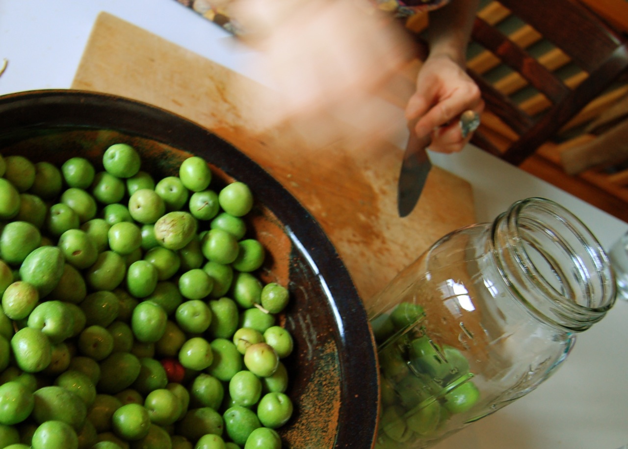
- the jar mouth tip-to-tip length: 0.08 m
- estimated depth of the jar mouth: 0.41 m
